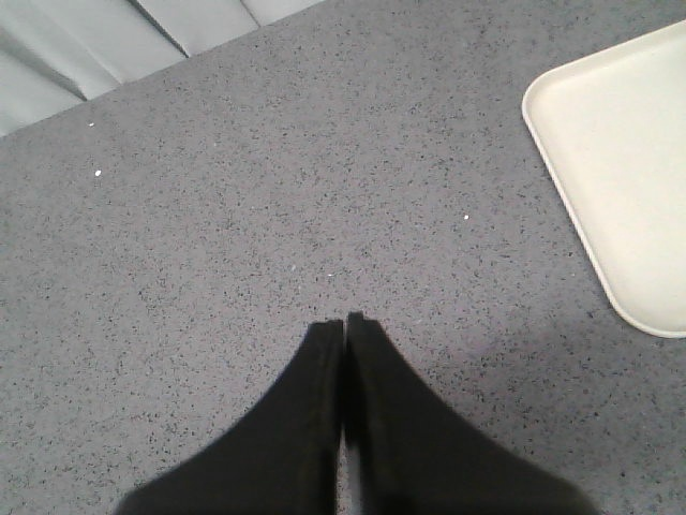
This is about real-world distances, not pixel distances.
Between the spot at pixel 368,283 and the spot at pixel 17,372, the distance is 0.336 m.
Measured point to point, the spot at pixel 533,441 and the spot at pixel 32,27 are 0.593 m apart.
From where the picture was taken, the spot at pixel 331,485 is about 0.081 m away.
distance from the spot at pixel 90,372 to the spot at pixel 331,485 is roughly 0.438 m
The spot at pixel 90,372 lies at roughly 0.454 m from the camera.
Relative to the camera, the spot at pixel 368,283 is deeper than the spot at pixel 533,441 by 0.083 m.
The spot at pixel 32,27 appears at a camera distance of 0.544 m.
